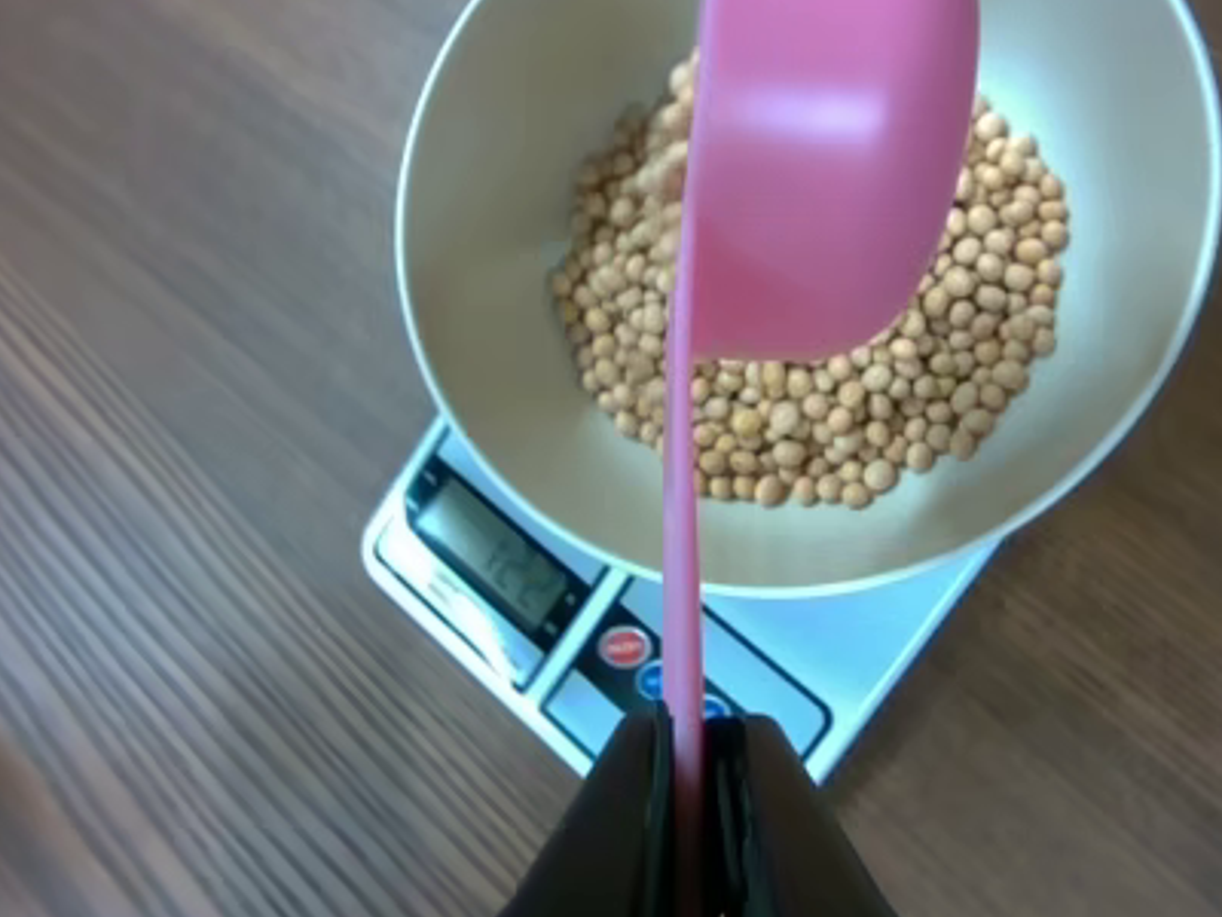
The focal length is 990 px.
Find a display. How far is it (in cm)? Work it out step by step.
Pixel: (456, 521)
Edge pixels: (429, 502), (552, 608)
Size in the image = sqrt((552 - 429)**2 + (608 - 502)**2) = 162 px
Physical size ~ 5.0 cm
Distance = focal length * physical size / size in the image = 990 * 5.0 / 162 = 30.6 cm
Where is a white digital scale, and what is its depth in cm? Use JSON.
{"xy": [545, 618], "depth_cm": 28.4}
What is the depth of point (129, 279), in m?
0.367
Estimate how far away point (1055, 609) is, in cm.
26.4
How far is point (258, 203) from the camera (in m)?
0.357
